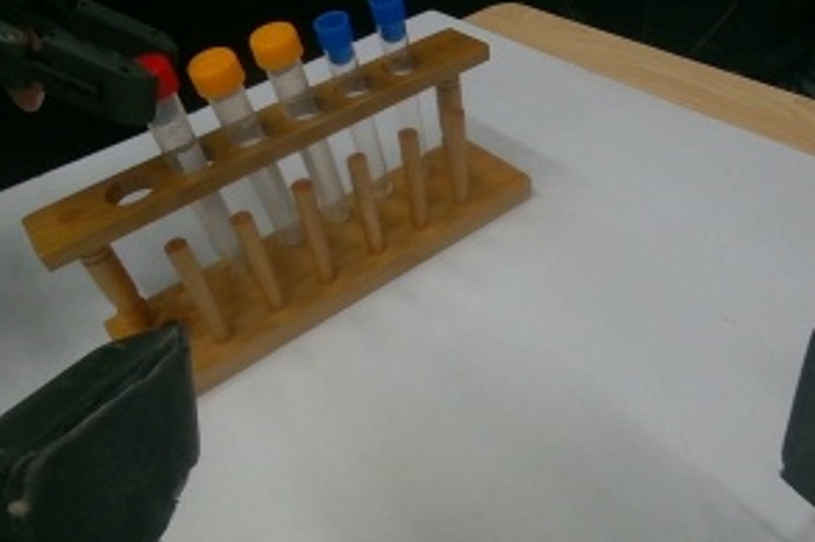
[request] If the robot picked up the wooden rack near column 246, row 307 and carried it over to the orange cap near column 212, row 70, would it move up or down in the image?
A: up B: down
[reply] A
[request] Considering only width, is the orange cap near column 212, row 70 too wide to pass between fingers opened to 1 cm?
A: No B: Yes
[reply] B
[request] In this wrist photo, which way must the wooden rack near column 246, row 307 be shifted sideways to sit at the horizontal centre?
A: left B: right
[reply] B
